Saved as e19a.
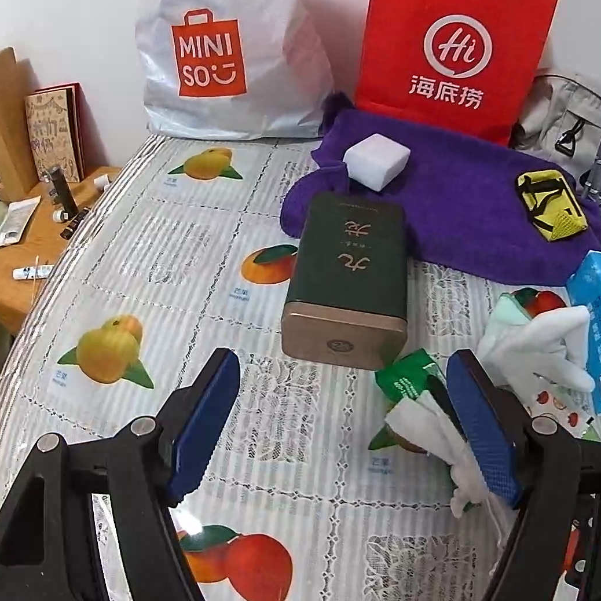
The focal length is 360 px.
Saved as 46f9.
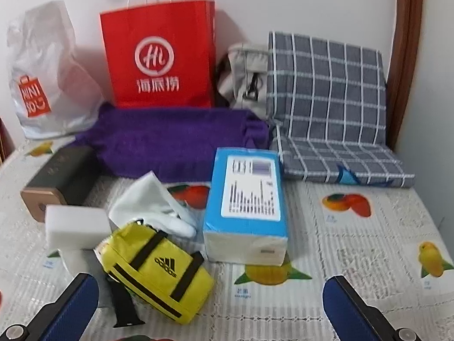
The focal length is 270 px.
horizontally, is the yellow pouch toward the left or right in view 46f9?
left
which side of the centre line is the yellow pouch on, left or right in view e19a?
right
